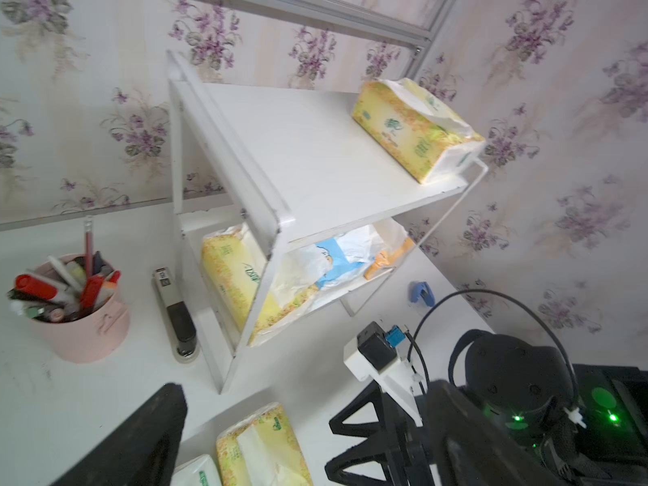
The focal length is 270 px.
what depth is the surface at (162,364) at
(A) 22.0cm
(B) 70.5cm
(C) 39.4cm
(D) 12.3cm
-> (C)
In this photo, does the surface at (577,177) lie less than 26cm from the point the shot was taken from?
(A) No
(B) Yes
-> (A)
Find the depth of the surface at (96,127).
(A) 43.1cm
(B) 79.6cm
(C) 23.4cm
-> (A)
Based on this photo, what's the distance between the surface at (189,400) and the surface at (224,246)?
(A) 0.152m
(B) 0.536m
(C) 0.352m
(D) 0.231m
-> (D)
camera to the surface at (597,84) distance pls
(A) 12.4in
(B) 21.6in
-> (B)
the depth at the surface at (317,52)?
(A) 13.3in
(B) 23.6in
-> (B)
